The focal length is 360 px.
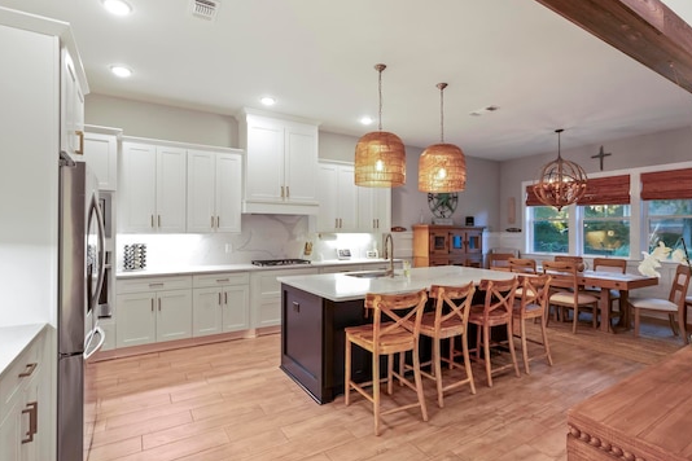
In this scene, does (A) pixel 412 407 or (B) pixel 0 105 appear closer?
(B) pixel 0 105

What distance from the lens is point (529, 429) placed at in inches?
97.8

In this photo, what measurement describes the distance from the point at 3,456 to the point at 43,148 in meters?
1.39

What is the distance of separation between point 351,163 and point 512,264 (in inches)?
109

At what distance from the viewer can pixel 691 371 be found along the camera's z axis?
1.56m

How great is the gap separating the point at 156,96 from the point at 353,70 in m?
2.36

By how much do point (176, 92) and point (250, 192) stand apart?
1.36 meters

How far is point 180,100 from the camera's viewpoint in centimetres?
431

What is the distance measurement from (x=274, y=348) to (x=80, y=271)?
2.50m

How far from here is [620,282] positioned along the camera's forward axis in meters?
4.47

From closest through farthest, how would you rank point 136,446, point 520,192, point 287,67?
point 136,446 → point 287,67 → point 520,192

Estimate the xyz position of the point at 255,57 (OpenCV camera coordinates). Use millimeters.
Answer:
(-788, -1525, 3202)

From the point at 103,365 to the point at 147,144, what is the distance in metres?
2.36

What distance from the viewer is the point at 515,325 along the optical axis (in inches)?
168

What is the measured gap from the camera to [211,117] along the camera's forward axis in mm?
4769

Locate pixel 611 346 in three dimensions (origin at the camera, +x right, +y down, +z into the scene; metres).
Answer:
(3.08, 1.34, 4.17)

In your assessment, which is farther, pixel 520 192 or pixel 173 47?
pixel 520 192

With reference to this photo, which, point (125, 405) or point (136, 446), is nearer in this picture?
point (136, 446)

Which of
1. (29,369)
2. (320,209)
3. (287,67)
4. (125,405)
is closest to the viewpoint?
(29,369)

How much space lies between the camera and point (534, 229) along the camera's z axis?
7089mm

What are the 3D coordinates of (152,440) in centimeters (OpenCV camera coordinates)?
(-125, 136, 241)

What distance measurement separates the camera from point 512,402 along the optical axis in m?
2.87

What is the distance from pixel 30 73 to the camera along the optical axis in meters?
1.88
